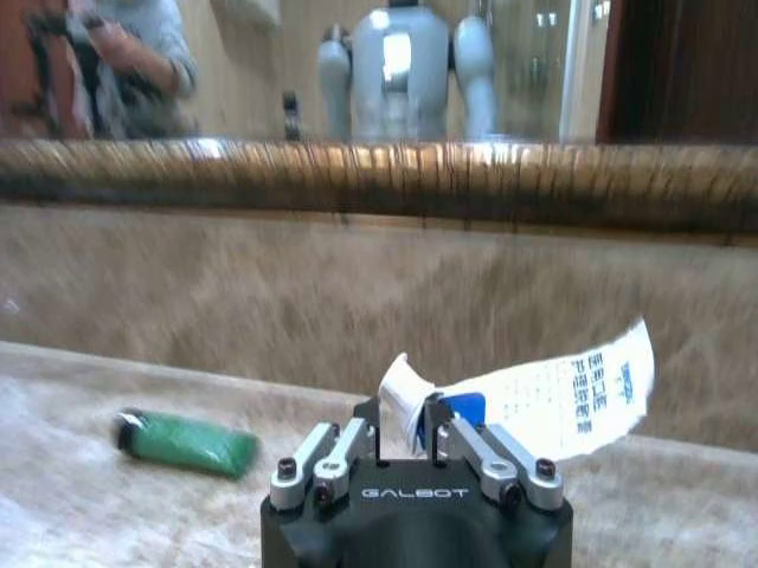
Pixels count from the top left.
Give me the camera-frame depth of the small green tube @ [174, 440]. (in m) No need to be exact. 0.28 m
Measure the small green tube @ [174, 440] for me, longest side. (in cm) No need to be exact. 10 cm
